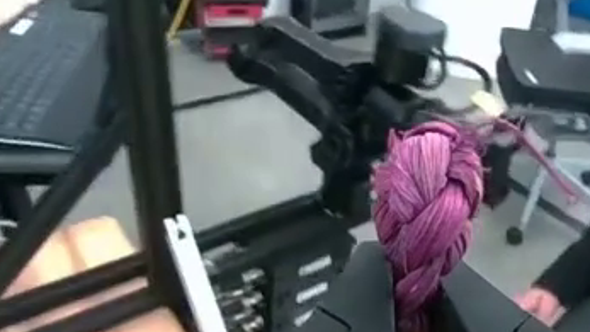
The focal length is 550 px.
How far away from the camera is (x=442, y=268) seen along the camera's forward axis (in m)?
0.084

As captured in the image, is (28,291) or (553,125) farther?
(553,125)

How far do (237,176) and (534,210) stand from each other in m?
1.093

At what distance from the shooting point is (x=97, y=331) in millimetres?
519

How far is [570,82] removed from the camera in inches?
62.19

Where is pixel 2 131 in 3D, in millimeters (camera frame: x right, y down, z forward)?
(-258, -30, 523)

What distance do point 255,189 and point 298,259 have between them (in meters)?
1.381

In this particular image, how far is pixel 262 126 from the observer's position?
241.4 centimetres

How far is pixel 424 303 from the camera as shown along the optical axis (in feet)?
0.275

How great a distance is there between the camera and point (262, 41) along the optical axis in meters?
0.692

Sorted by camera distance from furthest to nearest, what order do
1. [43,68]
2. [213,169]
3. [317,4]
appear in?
[317,4] → [213,169] → [43,68]

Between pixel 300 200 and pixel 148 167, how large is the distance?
258mm

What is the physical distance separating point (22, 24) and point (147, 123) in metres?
0.468

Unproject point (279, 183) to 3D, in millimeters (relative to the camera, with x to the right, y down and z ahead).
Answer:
(-48, 63, 2027)

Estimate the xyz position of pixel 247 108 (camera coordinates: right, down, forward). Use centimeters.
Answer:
(-20.6, -26.2, 256.1)

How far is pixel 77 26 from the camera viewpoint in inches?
30.70

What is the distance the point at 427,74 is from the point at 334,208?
196 mm

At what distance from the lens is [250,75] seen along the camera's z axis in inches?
27.96

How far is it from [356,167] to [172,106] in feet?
0.772

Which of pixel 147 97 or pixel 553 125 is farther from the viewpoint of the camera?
pixel 553 125

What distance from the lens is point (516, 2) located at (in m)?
2.242

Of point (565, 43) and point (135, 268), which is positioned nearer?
point (135, 268)

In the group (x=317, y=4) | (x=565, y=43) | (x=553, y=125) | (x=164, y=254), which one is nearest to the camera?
(x=164, y=254)
